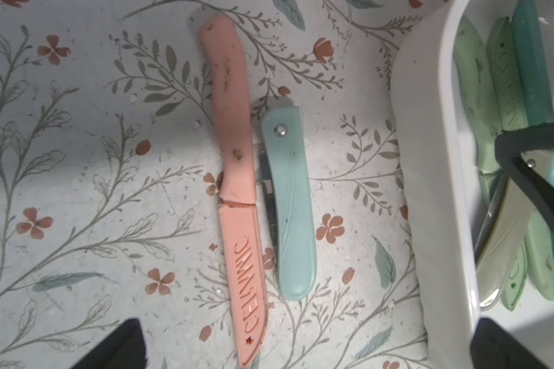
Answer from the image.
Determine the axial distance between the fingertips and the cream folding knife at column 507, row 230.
0.099 m

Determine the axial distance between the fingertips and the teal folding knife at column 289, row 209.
0.078 m

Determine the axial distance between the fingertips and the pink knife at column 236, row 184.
0.079 m

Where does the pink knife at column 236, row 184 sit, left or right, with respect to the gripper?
left

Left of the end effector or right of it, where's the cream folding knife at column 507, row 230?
right

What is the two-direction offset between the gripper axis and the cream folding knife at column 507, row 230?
0.124 m right, 0.049 m down

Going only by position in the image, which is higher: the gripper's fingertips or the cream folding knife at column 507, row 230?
the cream folding knife at column 507, row 230

